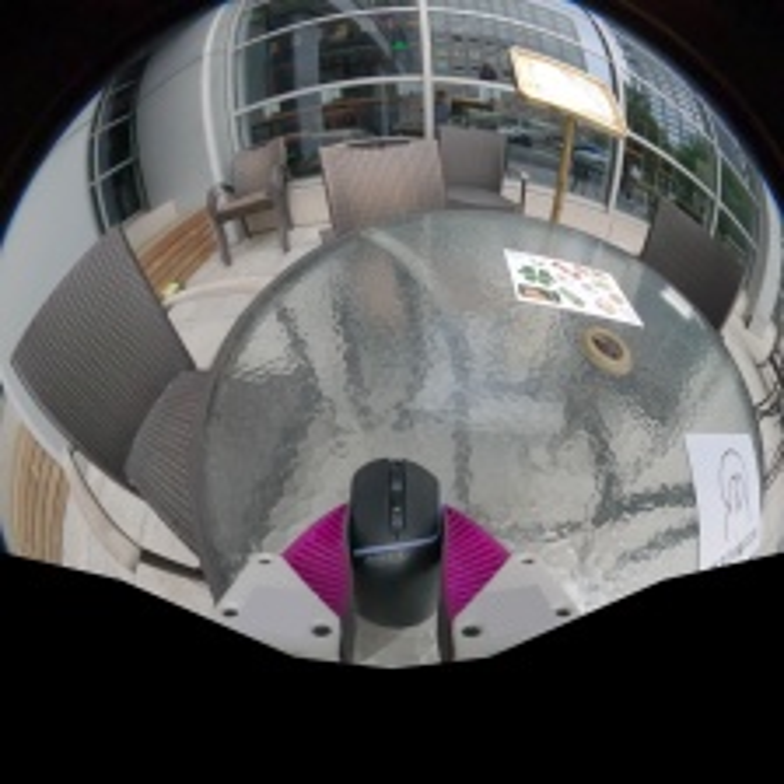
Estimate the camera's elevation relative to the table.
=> 21.9 centimetres
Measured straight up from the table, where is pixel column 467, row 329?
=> 0.0 centimetres
